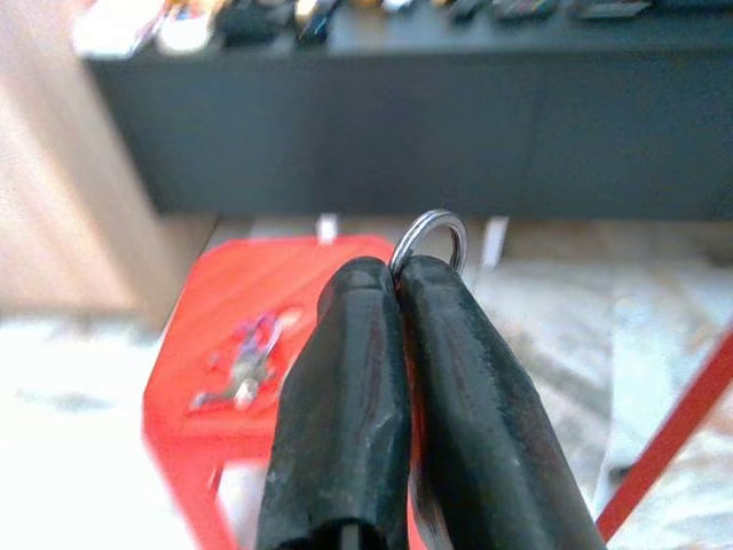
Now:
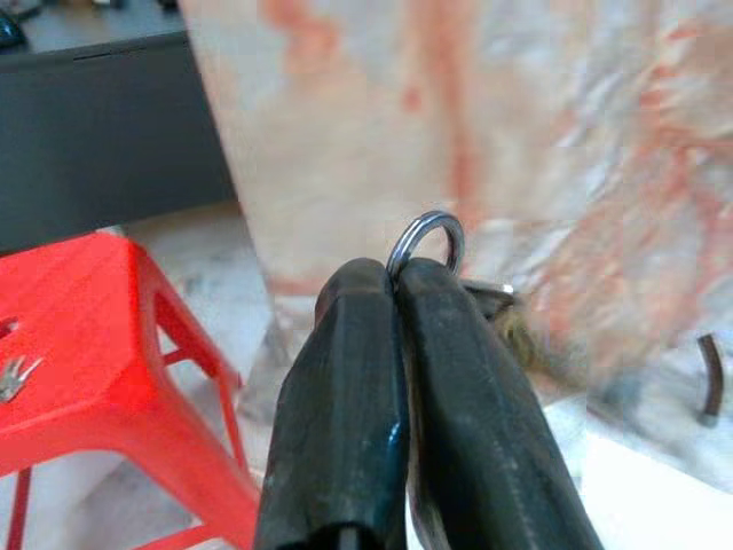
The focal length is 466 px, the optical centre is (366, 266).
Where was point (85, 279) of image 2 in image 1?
hidden
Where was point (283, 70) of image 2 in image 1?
out of view
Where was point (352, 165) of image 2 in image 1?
out of view
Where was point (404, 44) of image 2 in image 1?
out of view
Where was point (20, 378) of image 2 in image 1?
hidden
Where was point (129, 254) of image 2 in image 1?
hidden
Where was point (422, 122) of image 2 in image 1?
out of view
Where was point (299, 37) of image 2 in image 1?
out of view
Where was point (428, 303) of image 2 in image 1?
on the gripper
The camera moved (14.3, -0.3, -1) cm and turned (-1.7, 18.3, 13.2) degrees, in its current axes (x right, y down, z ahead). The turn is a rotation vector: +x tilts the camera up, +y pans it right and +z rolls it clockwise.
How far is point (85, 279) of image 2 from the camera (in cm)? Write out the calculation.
Match in image 1: hidden, so can't triangulate
Depth ≈ 51.6 cm
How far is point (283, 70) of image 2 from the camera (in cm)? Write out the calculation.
Match in image 1: out of view, so can't triangulate
Depth ≈ 19.8 cm
